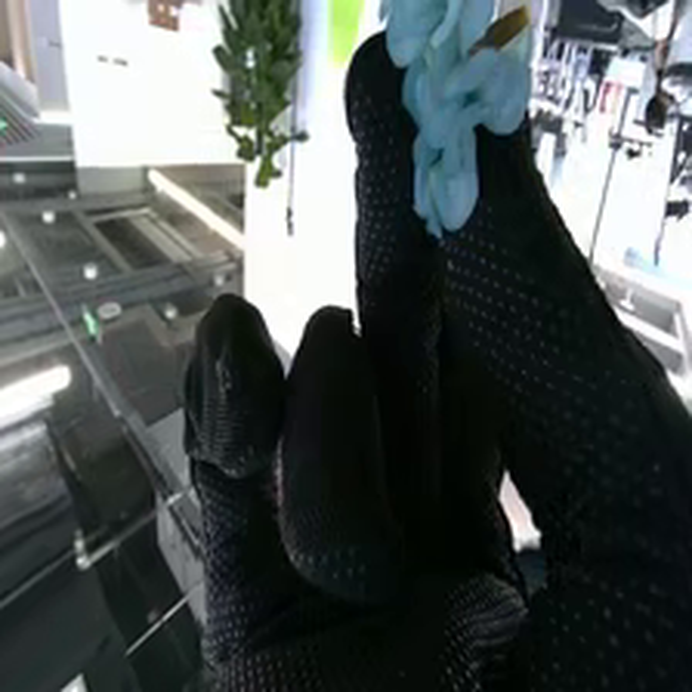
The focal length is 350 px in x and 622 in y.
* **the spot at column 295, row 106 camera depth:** 2.58 meters
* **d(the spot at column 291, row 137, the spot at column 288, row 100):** 0.15 meters
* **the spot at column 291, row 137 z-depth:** 2.65 meters
